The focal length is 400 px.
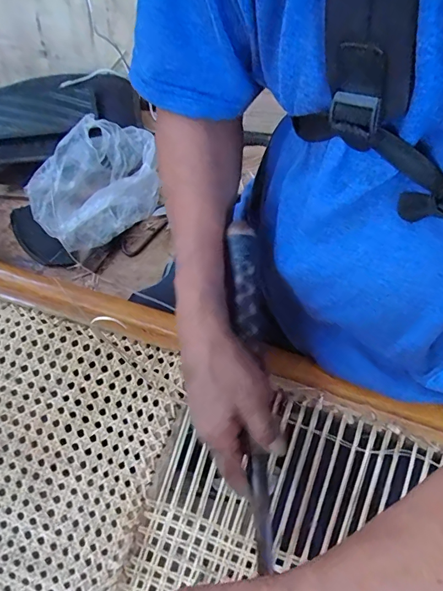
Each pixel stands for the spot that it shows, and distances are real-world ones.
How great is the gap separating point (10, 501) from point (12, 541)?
0.035 meters

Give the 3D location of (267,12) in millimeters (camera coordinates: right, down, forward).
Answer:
(27, -166, 237)

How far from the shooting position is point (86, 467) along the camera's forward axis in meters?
0.387

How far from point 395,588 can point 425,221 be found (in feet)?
0.700

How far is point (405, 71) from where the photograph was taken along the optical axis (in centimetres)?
19.9

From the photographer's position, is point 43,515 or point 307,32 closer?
point 307,32

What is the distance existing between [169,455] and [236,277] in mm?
187

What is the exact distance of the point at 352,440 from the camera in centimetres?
37.0

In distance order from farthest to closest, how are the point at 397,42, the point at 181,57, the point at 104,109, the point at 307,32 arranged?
the point at 104,109 → the point at 181,57 → the point at 307,32 → the point at 397,42

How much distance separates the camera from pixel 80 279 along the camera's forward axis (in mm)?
541

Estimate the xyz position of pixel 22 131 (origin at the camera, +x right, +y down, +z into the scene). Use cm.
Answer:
(-28.7, -23.6, 57.9)

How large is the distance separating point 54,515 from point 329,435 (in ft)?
0.890

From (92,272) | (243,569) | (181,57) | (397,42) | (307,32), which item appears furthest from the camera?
(92,272)

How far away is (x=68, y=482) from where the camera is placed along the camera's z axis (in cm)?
38.6

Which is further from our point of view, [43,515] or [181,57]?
[43,515]

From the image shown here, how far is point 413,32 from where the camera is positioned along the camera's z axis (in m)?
0.183

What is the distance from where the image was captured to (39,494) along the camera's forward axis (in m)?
0.387

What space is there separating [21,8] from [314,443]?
763 millimetres

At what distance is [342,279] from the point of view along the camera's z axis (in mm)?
309

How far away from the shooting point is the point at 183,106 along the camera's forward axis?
324 millimetres

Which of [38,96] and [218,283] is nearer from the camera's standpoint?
[218,283]

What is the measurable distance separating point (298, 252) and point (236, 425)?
0.140 m

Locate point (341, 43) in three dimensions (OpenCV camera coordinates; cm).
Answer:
(6.3, -13.2, 21.0)
